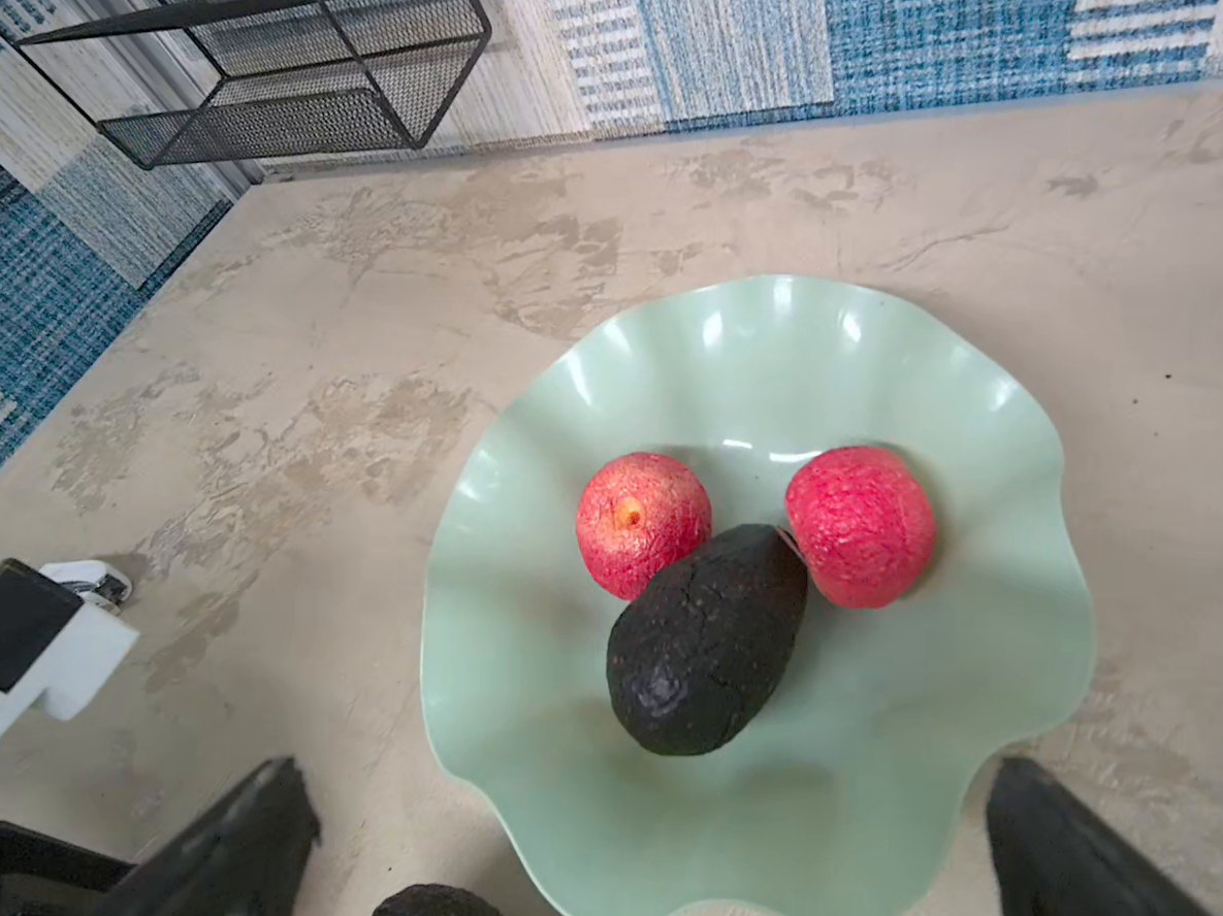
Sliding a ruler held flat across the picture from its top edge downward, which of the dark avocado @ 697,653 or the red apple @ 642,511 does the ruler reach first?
the red apple
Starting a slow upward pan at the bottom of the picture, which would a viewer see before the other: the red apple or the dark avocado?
the dark avocado
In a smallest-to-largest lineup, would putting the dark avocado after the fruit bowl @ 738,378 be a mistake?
yes
